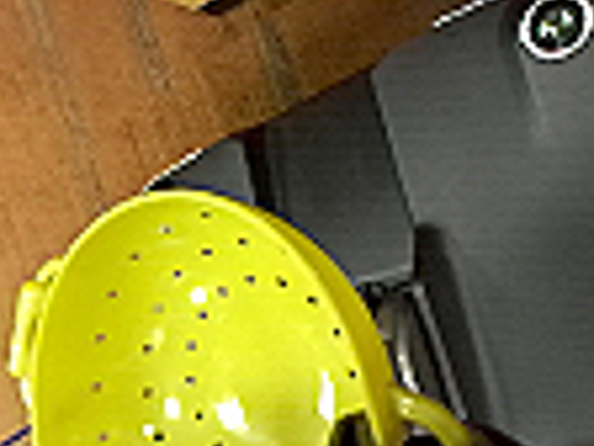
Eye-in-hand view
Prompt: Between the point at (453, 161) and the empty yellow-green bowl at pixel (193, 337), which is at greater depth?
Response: point at (453, 161)

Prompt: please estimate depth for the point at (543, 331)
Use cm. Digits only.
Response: 38.8

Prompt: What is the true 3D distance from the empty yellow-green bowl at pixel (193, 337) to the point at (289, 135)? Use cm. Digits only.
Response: 45.3

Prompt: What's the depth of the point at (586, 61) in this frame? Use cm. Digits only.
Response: 36.5

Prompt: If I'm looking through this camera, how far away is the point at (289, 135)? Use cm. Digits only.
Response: 60.2

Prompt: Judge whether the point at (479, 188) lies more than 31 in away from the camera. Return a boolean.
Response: False

